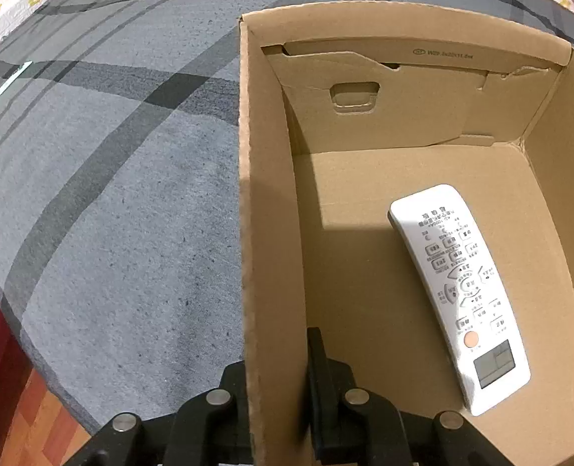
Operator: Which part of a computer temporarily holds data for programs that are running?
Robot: RAM
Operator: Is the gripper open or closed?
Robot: The gripper looks open, with its two dark jaws on either side of the cardboard wall.
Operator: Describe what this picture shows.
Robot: A white remote control lies inside a brown cardboard container on a grey patterned surface, with dark gripper parts at the bottom edge.
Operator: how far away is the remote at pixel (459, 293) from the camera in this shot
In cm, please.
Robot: The estimated depth of the remote at pixel (459, 293) from the camera is 14.5 cm.
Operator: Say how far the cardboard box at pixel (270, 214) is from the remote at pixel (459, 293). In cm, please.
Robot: In the real scene, the cardboard box at pixel (270, 214) and the remote at pixel (459, 293) are separated by 11.8 cm, point to point.
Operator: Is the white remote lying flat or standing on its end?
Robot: The white remote is lying flat.
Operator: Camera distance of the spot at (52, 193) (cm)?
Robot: Looking through the camera, the spot at (52, 193) is about 24.0 cm away.
